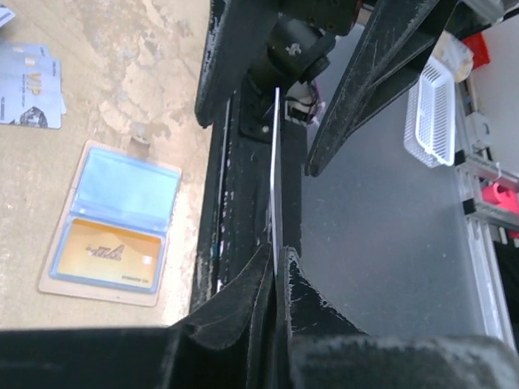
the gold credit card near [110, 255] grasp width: 0.05 m
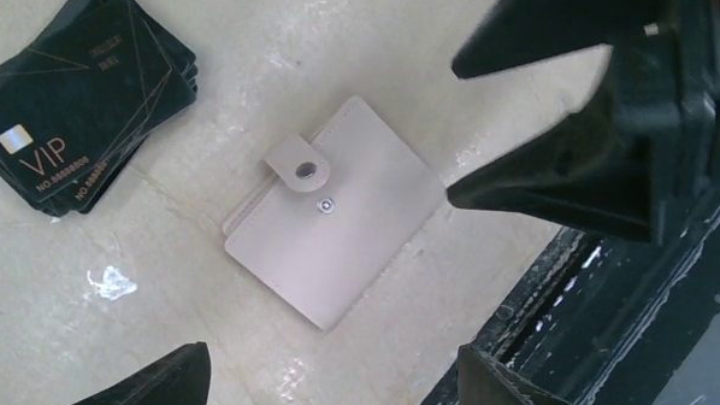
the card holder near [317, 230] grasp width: 0.11 m
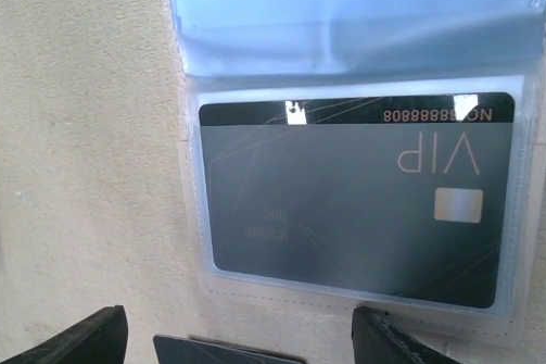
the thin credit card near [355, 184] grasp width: 0.05 m
